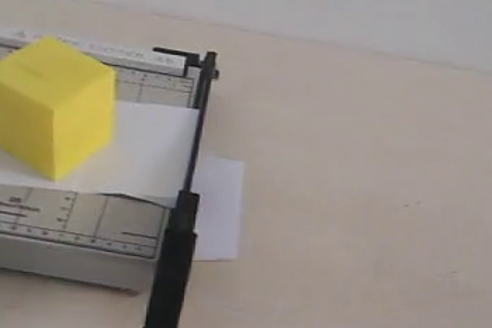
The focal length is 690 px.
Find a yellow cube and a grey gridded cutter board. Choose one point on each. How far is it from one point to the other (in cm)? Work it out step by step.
Yellow cube: at (48, 92), depth ≈ 43.0 cm
Grey gridded cutter board: at (100, 240), depth ≈ 43.4 cm
Difference in the image plane ≈ 9.6 cm
Depth difference = 43.4 - 43.0 = 0.4 cm
Total distance = sqrt(difference in the image plane^2 + depth difference^2) = sqrt(9.6^2 + 0.4^2) = 9.6 cm
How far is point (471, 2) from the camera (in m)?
0.648
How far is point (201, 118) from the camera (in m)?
0.527
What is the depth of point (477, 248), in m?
0.529
